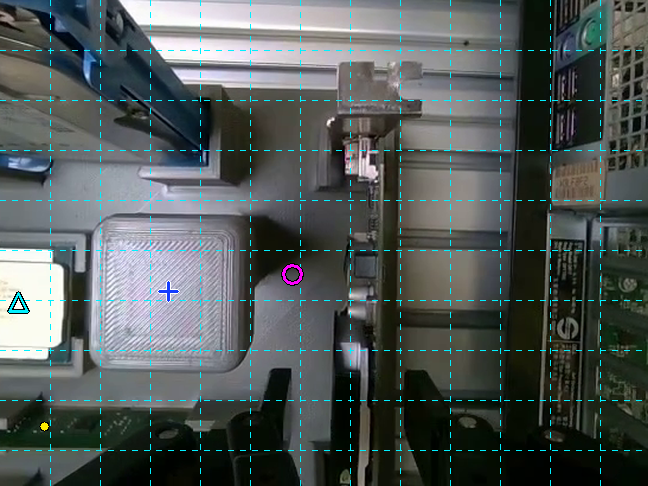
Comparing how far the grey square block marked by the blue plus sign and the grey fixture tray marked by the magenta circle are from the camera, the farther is the grey fixture tray.
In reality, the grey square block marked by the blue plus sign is 29 millimetres wide.
